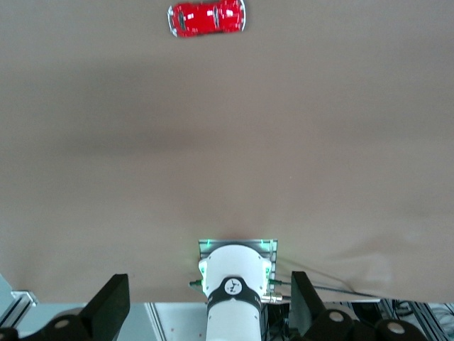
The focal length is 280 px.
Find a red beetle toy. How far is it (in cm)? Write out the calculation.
Pixel: (208, 18)
Edges: (168, 21), (246, 16)
Apparent size = √((246 − 168)² + (21 − 16)²) = 78 px
Actual size ≈ 12.0 cm
Distance = focal length × actual size ÷ apparent size = 280 × 12.0 ÷ 78 = 43.1 cm
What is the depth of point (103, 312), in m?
0.12
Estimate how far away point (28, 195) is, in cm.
61.6
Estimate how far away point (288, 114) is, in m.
0.50
